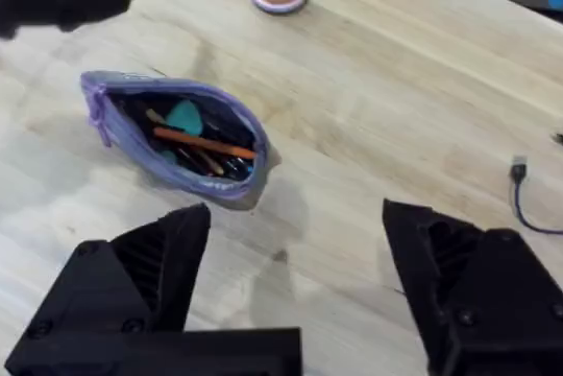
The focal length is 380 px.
### Judging by the image, how wide do you think the long lilac fabric pouch is?
10.1 centimetres

### How far is the long lilac fabric pouch from me, looking through this camera?
36.7 centimetres

### Please, the length of the long lilac fabric pouch?
17.9 centimetres

